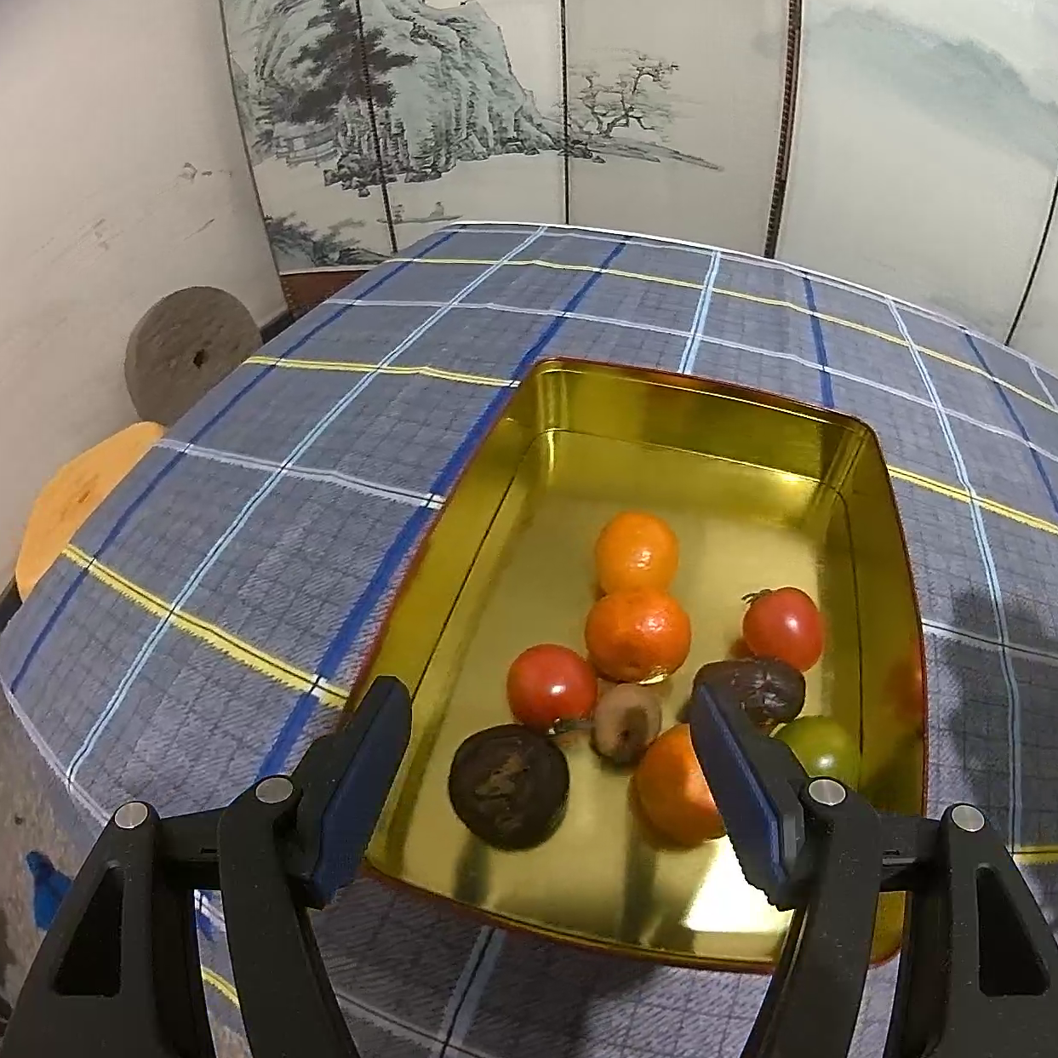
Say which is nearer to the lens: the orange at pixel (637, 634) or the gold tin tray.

The orange.

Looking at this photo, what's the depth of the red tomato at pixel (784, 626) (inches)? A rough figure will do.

7 inches.

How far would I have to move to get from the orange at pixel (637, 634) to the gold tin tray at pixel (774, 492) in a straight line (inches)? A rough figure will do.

5 inches.

